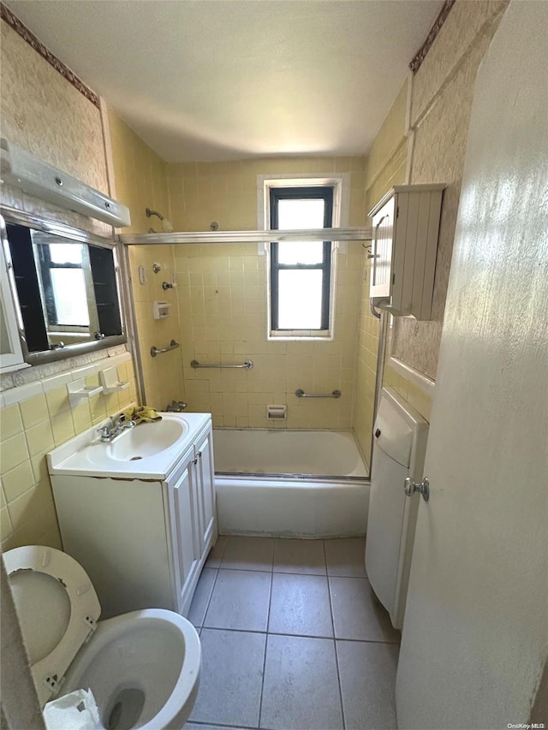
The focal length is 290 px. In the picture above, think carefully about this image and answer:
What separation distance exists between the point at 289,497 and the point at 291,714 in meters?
0.88

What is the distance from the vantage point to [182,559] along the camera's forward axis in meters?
1.32

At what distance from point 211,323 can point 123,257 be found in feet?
3.11

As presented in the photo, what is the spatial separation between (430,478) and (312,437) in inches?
73.5

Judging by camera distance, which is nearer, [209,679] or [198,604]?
[209,679]

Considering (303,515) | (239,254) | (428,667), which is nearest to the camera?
(428,667)

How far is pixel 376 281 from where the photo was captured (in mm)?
1346

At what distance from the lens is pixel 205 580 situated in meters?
1.60

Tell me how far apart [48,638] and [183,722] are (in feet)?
1.66

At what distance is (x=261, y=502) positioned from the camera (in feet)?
6.06

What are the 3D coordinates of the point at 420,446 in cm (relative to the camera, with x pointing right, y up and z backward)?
(54, -30, -107)

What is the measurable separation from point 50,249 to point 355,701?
2161 millimetres

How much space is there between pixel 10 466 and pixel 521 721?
1423 mm

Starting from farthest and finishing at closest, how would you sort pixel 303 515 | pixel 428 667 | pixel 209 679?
1. pixel 303 515
2. pixel 209 679
3. pixel 428 667

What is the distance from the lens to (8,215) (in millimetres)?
1039

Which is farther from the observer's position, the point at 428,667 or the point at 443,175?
the point at 443,175

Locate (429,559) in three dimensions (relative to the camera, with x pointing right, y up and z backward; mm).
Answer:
(415, -519, -781)

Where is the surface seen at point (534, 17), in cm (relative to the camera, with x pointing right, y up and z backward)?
(41, 55, -46)

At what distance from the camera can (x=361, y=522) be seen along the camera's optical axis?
1.84 meters

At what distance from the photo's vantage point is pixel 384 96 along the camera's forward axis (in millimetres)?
1546

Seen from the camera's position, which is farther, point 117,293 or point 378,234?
point 117,293

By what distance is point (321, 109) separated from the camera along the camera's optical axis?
1.66m

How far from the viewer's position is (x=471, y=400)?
602 mm
